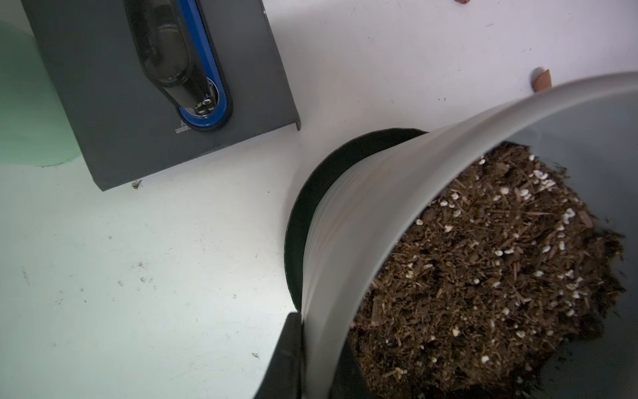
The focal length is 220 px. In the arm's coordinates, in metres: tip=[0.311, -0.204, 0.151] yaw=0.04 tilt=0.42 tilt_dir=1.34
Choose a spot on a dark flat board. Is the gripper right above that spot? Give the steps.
Dark flat board: at (103, 103)
Spot straight below the gripper: (315, 323)
Offset right in the picture: about -0.152 m
Offset up in the picture: about 0.114 m
Picture right, in the arm's axes = (cos(yaw), sin(yaw)) = (cos(0.04), sin(0.04)) = (0.999, 0.040)
Picture up, in the arm's axes = (-sin(yaw), cos(yaw)) = (-0.040, 0.999)
Move = offset right * picture right + offset up * picture up = -0.152 * (0.999, 0.040) + 0.114 * (-0.040, 0.999) = (-0.156, 0.108) m
Target = tip + move = (0.311, -0.204) + (-0.156, 0.108) = (0.155, -0.096) m
Length of the move = sqrt((-0.156)^2 + 0.108^2) = 0.190 m
Lined up (within 0.02 m)? 0.190 >= 0.02, so no
